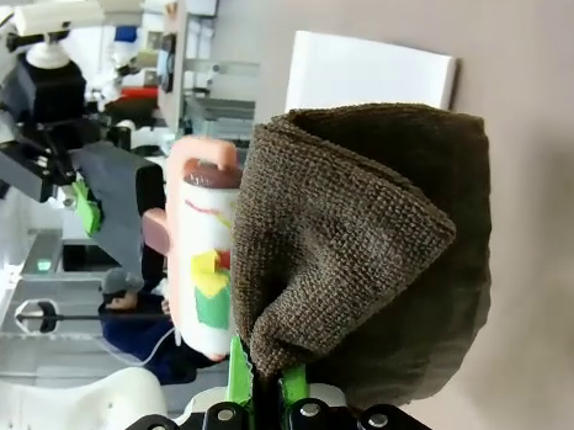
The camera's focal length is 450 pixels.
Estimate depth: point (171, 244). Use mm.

252 millimetres.

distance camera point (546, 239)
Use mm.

230 millimetres.

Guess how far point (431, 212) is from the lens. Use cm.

10.9 centimetres.

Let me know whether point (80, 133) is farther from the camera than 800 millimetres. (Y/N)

N.

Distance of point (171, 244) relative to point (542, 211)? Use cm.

21.7 centimetres.

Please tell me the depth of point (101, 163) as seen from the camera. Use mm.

290 millimetres.

